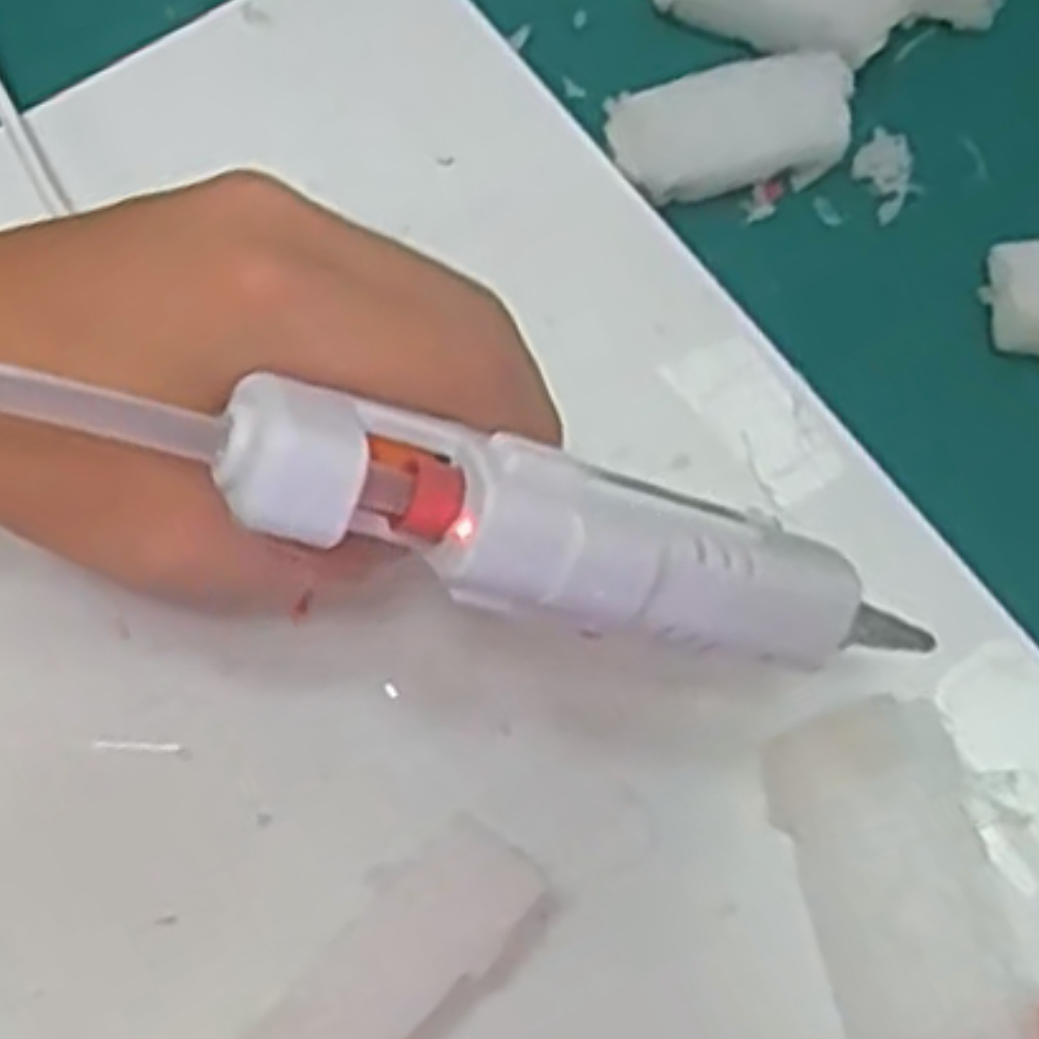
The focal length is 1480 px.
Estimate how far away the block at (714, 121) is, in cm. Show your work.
Edges: (608, 148), (850, 111)
Actual size ≈ 6.2 cm
Size in pixels = √((850 − 608)² + (148 − 111)²) = 245 px
Distance = focal length × actual size / size in pixels = 1480 × 6.2 / 245 = 37.5 cm
